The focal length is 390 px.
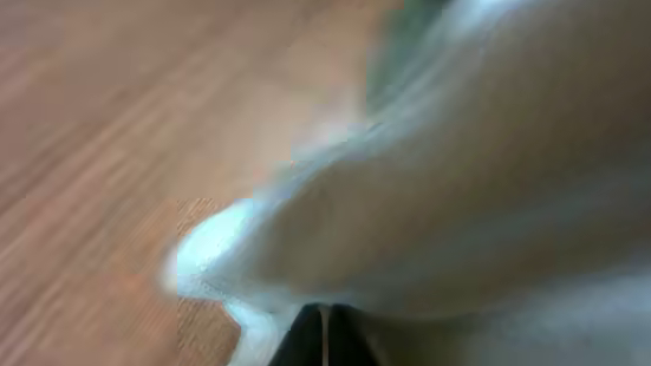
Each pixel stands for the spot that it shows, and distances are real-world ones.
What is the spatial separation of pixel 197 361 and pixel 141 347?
24 millimetres

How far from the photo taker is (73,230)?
17.8cm

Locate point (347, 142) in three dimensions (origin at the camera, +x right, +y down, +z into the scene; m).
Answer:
(0.015, -0.026, 0.249)

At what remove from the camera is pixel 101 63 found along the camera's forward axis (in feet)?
0.799

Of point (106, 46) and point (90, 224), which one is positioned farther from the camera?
point (106, 46)

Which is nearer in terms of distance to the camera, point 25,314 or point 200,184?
point 25,314

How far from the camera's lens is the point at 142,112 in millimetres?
227

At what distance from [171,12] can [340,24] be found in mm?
136

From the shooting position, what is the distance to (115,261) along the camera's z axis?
0.174 metres

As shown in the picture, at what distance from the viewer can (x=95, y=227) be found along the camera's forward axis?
0.594ft

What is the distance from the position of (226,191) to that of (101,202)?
0.060 m

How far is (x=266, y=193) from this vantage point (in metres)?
0.213

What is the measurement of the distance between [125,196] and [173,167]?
0.094 ft

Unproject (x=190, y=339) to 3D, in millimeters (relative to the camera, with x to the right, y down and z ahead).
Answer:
(-57, 66, 161)

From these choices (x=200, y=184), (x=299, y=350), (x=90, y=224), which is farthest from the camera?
(x=200, y=184)

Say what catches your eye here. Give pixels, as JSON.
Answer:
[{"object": "sock", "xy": [506, 184]}]

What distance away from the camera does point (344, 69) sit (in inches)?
11.58

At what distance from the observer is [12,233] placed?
0.171m
